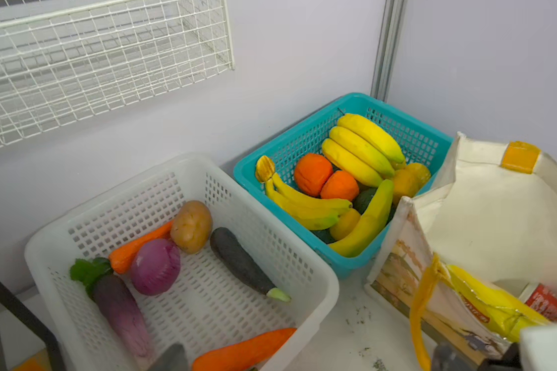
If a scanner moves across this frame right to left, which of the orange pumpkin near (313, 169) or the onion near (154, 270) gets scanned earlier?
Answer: The orange pumpkin.
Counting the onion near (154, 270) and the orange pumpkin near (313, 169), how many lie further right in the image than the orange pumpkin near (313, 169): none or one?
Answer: None.
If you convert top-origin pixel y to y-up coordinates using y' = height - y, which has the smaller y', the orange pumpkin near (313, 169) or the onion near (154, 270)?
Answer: The onion.
